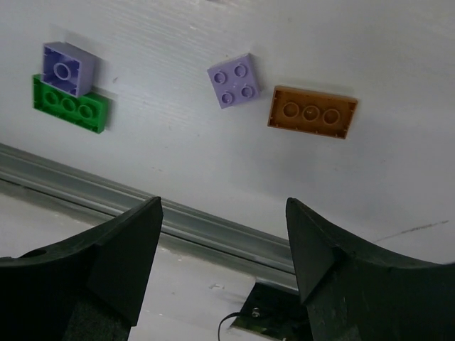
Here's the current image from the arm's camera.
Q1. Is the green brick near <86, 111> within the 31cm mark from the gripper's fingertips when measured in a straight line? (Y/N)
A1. Y

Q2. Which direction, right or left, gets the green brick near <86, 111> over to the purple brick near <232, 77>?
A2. Right

